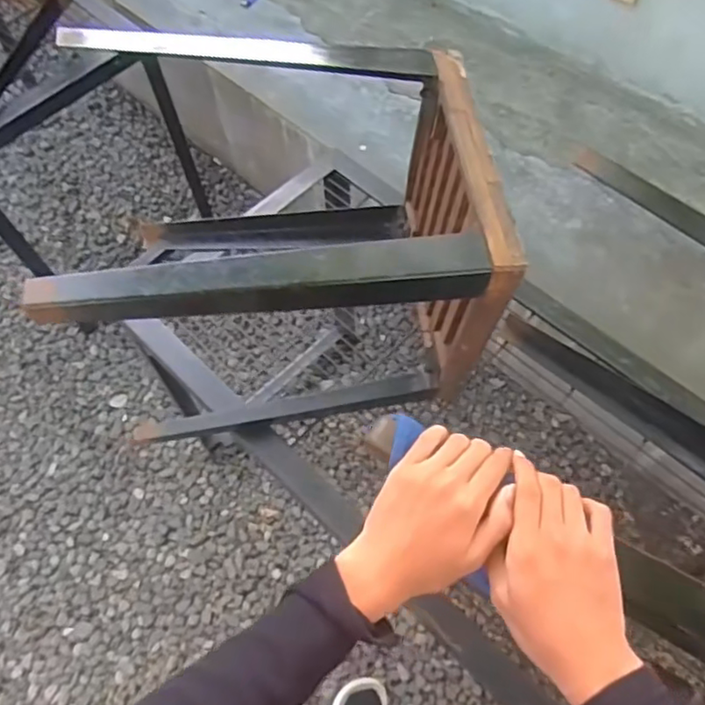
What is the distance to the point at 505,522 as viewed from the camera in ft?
1.476

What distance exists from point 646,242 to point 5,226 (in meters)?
1.418

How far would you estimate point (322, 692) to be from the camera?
52.65 inches

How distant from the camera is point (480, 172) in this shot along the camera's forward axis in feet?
2.173

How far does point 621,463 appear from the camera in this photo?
4.965 feet

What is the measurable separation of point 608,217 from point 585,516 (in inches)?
41.51

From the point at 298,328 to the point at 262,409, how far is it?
0.900 metres

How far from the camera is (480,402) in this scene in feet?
5.349

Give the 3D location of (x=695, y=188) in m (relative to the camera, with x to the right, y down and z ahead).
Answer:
(0.787, -0.375, 1.398)

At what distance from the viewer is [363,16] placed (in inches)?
69.69

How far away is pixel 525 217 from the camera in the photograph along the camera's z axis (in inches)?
53.11

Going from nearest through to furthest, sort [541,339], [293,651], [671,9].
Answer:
[293,651] → [541,339] → [671,9]

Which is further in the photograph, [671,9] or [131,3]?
[131,3]

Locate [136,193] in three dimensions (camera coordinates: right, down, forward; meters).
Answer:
(-0.724, -0.533, 2.042)

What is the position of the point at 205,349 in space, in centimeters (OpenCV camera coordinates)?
(-42.4, -0.9, 176.0)

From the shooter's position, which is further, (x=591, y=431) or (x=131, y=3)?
(x=131, y=3)

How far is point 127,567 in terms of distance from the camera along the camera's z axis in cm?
147.1

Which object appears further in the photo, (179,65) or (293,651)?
(179,65)

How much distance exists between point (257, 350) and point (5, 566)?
82.5cm

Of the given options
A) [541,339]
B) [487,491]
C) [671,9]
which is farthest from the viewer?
[671,9]

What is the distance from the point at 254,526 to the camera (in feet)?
4.936

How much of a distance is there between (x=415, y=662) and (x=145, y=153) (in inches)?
70.63

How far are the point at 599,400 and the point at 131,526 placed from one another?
1.156 metres
